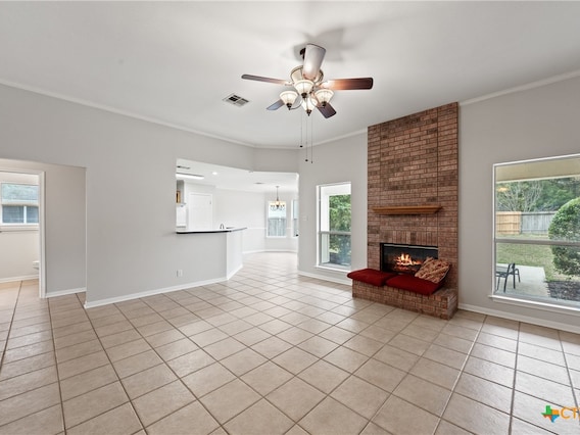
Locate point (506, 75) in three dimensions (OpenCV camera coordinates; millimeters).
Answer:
(2715, -1776, 2985)

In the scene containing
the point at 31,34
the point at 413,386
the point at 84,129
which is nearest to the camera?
the point at 413,386

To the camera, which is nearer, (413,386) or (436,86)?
(413,386)

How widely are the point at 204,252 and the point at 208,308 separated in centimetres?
164

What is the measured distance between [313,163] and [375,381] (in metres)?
4.69

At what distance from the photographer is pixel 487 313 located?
3.50 m

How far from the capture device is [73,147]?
3.93 meters

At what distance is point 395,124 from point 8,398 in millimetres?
5686

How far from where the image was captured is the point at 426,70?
2.94 m

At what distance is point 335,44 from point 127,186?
12.8 ft

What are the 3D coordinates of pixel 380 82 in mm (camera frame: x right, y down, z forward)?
(1194, -1771, 3222)

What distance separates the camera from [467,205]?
3.71 metres

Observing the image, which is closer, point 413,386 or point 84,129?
point 413,386

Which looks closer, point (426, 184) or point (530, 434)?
point (530, 434)

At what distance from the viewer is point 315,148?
233 inches

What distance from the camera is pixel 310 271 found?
19.9 ft

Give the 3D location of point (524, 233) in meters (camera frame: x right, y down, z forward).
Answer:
(3.28, 0.22, 3.32)

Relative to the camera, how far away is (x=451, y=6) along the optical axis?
2.03 metres

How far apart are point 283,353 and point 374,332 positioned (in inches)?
46.9

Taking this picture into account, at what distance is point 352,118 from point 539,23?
2.58 metres

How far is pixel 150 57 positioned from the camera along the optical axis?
9.31ft

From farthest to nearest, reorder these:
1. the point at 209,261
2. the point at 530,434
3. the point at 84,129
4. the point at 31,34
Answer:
the point at 209,261, the point at 84,129, the point at 31,34, the point at 530,434

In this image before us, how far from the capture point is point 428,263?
3.93 meters
